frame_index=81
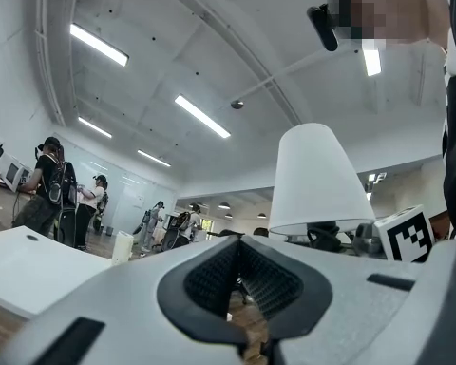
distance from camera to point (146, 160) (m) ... 5.29
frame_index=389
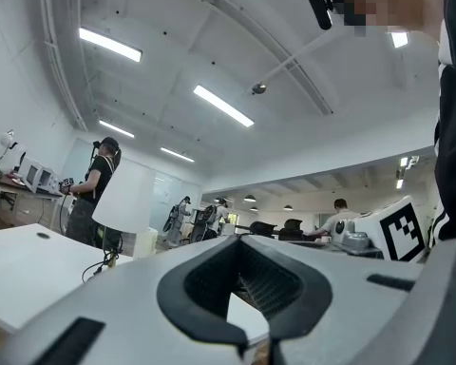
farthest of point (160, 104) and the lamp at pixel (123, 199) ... point (160, 104)
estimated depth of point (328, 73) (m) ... 1.64
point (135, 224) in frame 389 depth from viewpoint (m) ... 0.33
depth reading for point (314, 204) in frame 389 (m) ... 5.31
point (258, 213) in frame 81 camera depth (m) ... 6.01
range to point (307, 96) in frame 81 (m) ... 2.10
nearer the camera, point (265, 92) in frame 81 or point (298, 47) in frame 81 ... point (298, 47) in frame 81
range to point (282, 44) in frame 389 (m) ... 1.43
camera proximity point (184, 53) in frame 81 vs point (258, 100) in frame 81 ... point (184, 53) in frame 81
